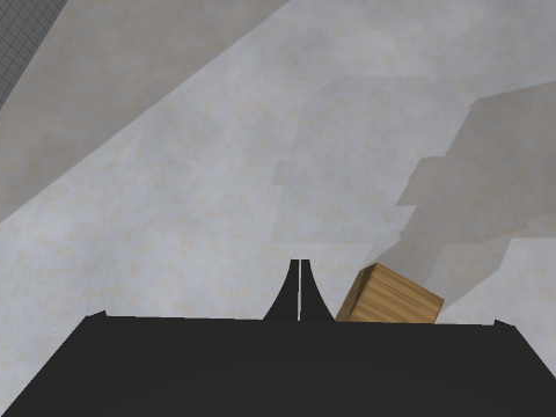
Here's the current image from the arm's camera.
fingertip distance (the block)	4.1 centimetres
pixel column 272, row 187 gripper-relative location	left 1.8 centimetres, then up 1.4 centimetres, then forward 7.0 centimetres
side shift to align with pixel column 512, row 256	right 12.5 centimetres
